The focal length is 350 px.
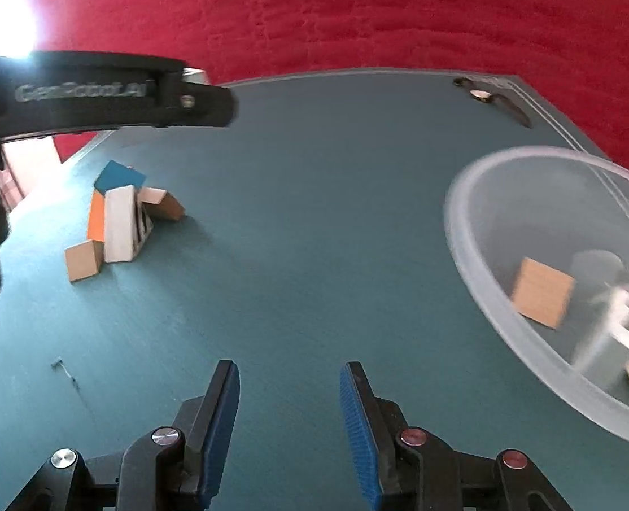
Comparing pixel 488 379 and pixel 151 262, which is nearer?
pixel 488 379

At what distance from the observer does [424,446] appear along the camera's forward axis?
0.234 feet

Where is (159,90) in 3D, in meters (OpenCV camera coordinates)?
(-0.041, -0.046, 0.081)

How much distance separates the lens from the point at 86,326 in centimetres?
18.9

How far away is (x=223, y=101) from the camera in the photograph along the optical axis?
143 millimetres

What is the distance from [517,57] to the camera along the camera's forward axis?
48.3 centimetres

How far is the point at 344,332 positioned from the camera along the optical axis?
0.17 meters

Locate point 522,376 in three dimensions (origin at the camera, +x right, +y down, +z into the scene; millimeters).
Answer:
(98, 54, 134)

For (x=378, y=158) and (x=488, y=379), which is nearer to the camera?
(x=488, y=379)

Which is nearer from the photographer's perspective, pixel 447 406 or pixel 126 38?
pixel 447 406

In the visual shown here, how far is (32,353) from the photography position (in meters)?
0.17

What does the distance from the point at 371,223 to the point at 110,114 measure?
0.18 metres

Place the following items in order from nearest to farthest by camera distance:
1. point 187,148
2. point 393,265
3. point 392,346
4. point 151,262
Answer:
1. point 392,346
2. point 393,265
3. point 151,262
4. point 187,148

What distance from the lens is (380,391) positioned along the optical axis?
0.467 ft

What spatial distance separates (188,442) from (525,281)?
167mm

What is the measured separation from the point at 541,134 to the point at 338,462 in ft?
1.27

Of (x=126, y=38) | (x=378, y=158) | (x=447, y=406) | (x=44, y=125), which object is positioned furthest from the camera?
(x=126, y=38)

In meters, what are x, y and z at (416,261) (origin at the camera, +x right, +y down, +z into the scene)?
(0.059, 0.003, 0.198)

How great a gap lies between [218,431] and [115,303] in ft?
0.54

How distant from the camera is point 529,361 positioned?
10.4cm

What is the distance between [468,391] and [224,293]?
141mm

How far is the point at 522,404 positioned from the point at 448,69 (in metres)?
0.60

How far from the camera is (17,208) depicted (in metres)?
0.38
